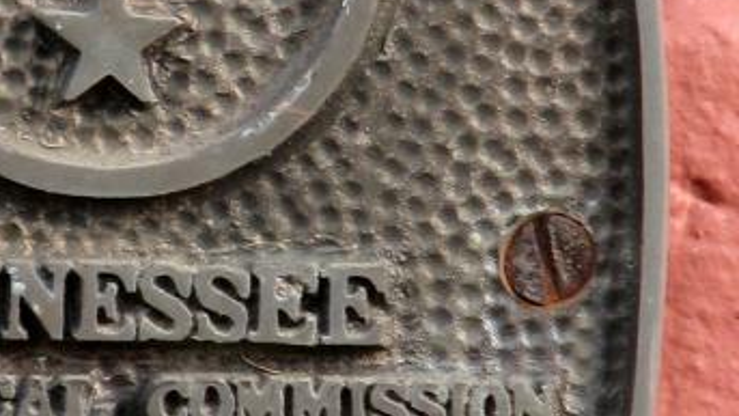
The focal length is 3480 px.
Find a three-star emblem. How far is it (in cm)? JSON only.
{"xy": [108, 7], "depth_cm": 38.9}
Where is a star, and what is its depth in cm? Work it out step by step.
Location: (108, 39)
Edges: (35, 5), (154, 89)
Span in the image = sqrt((154 - 35)^2 + (89 - 5)^2) = 146 px
True span: about 1.6 cm
Distance = focal length * true span / span in the image = 3480 * 1.6 / 146 = 38.1 cm
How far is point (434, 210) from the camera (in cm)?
39.1
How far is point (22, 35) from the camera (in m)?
0.390
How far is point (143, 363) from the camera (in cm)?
39.0
